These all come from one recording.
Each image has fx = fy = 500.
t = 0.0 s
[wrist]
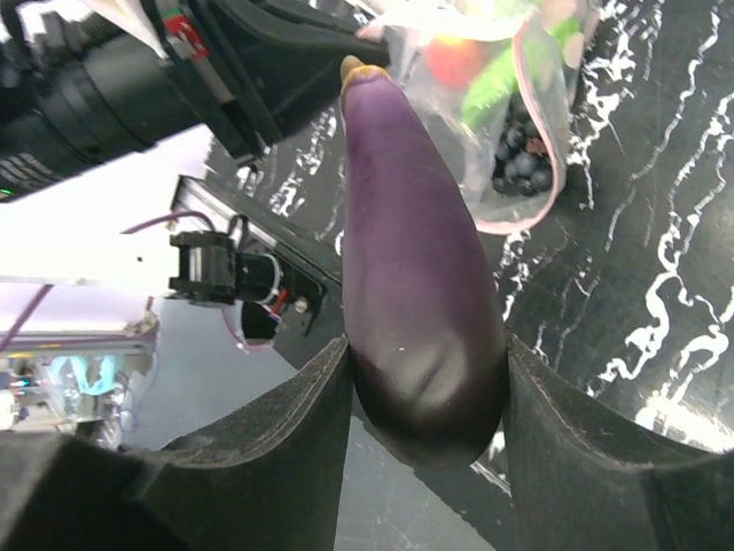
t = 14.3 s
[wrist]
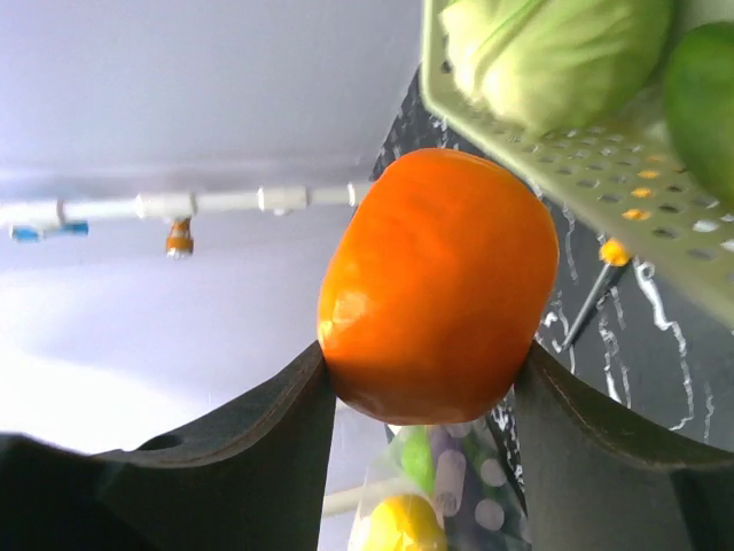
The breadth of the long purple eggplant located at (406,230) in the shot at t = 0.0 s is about 4.1 centimeters.
